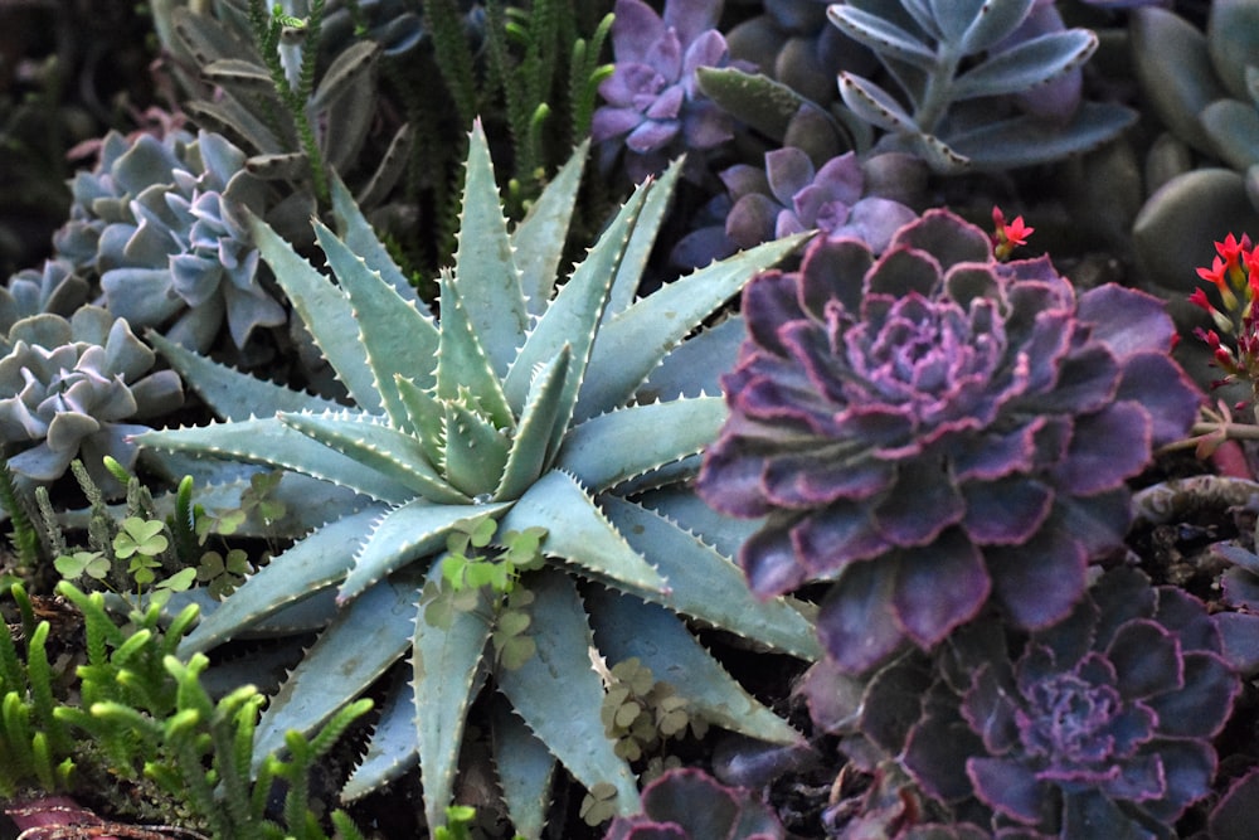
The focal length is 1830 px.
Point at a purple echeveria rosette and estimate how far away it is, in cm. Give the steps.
Position in the image: (937, 433)
Edge pixels: (714, 505), (1171, 362)
Size in pixels = sqrt((1171 - 714)^2 + (505 - 362)^2) = 479 px
Physical size: about 15.0 cm
Distance = focal length * physical size / size in pixels = 1830 * 15.0 / 479 = 57.3 cm
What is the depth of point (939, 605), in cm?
56.0
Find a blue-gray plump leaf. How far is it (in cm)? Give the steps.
Position in the image: (278, 455)
Edge pixels: (137, 435), (414, 493)
Size in pixels = sqrt((414 - 137)^2 + (493 - 435)^2) = 283 px
Physical size: about 11.1 cm
Distance = focal length * physical size / size in pixels = 1830 * 11.1 / 283 = 71.8 cm
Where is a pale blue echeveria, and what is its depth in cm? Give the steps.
Position in the image: (173, 237)
Edge pixels: (102, 144), (248, 338)
Size in pixels = sqrt((248 - 102)^2 + (338 - 144)^2) = 243 px
Physical size: about 11.0 cm
Distance = focal length * physical size / size in pixels = 1830 * 11.0 / 243 = 82.8 cm
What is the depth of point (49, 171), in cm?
107.7
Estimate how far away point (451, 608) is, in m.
0.67
